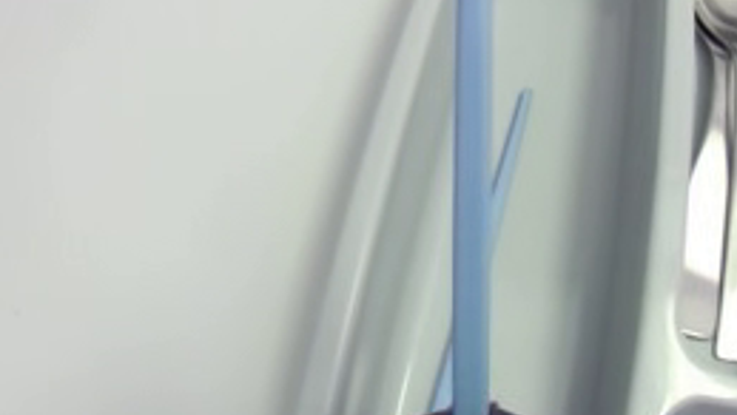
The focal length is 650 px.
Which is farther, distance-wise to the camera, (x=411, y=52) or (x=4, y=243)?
(x=4, y=243)

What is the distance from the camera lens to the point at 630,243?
0.187 metres

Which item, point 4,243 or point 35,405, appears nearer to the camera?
point 35,405

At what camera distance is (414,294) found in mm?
208

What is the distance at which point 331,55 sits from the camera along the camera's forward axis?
0.272m

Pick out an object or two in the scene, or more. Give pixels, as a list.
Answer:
- stick (468, 89)

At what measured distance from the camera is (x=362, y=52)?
0.270m

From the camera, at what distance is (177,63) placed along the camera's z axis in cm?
28.4

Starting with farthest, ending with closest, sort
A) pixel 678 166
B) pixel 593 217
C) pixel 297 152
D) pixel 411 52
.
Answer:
pixel 297 152 → pixel 593 217 → pixel 411 52 → pixel 678 166

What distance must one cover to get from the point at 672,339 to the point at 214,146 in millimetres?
186

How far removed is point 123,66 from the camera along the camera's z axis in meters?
0.289

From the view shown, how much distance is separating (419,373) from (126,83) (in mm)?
189

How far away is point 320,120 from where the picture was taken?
25.6cm

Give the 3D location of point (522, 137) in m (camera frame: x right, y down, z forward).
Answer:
(0.057, -0.027, 0.239)

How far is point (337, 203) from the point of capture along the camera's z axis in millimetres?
238

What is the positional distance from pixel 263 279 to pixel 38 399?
10.3 cm

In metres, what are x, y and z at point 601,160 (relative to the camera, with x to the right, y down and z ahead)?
(0.086, -0.018, 0.229)

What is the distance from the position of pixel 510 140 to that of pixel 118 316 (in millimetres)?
161
